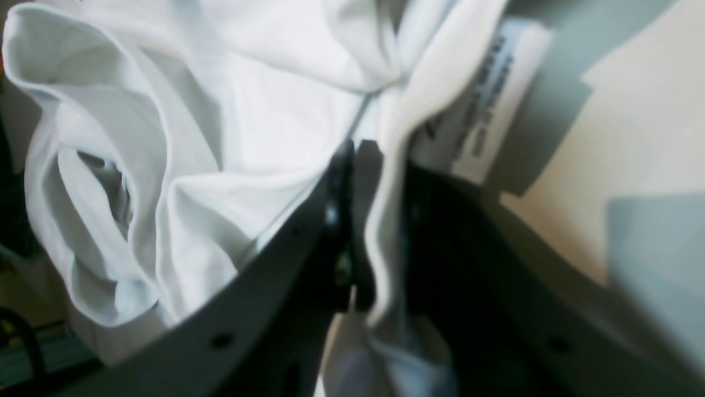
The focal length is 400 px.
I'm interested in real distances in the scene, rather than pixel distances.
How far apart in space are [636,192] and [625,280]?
0.02 m

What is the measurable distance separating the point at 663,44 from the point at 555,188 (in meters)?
0.03

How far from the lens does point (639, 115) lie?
0.07 meters

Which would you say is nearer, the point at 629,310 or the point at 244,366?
the point at 244,366

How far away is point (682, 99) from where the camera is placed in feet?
0.23

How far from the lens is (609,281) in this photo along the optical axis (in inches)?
3.23

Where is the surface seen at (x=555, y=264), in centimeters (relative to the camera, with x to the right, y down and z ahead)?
(4.8, 1.5, 8.8)

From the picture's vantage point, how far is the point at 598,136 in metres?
0.08

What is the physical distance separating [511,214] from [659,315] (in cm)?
3.6

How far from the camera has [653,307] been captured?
0.252 ft

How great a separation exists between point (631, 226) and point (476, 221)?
0.03 m

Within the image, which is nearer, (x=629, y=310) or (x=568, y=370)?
(x=568, y=370)

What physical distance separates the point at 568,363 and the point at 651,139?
0.05 metres

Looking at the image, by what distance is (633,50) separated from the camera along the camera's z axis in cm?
7.3

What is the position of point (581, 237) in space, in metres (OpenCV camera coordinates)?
(0.052, 0.009, 0.085)

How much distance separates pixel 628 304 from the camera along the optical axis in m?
0.08

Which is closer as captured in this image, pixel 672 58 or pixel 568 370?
pixel 568 370

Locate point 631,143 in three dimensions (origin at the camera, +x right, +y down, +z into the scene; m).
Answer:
(0.057, -0.011, 0.076)

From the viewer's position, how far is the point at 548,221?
89mm

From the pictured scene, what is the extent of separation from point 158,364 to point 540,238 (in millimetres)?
79

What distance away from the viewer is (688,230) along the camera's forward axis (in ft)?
0.23
